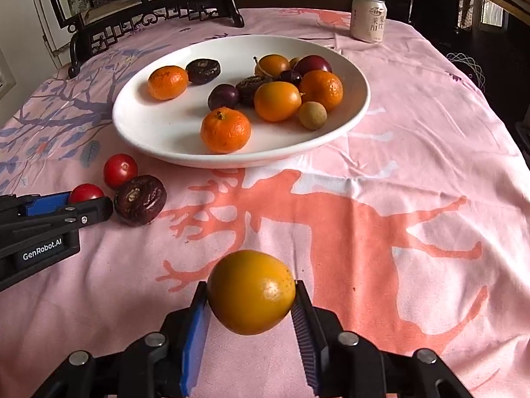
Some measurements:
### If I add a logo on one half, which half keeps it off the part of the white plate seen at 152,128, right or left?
right

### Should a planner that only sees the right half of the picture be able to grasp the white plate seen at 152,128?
no

